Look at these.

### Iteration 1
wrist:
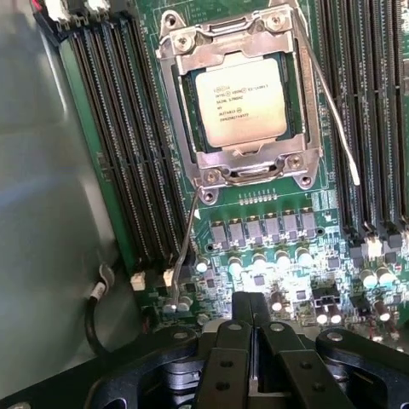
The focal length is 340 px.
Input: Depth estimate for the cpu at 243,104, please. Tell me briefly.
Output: It's 17.0 centimeters away.

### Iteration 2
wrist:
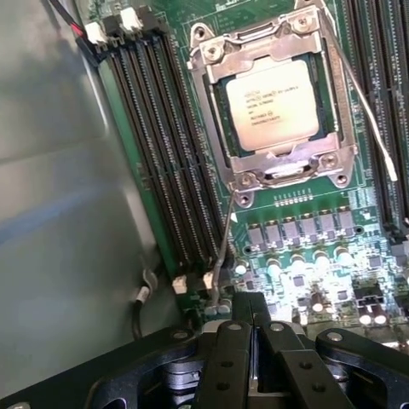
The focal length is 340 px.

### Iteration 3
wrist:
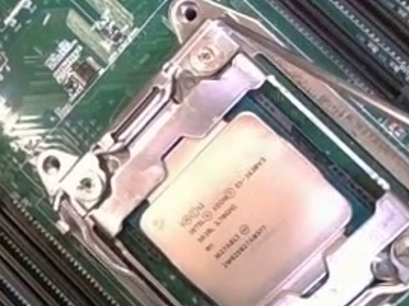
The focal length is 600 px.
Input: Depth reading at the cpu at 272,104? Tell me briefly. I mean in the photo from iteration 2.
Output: 17.2 centimeters from the camera.
